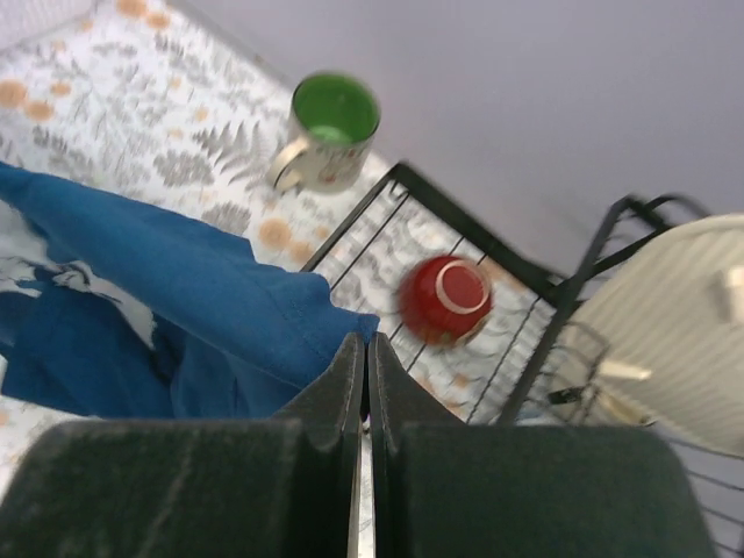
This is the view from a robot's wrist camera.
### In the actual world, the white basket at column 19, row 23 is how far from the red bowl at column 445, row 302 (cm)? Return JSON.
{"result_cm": 63.5}

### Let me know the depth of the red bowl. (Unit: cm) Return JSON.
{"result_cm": 49.5}

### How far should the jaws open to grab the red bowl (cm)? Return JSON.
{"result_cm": 10.6}

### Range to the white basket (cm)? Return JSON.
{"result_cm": 57.2}

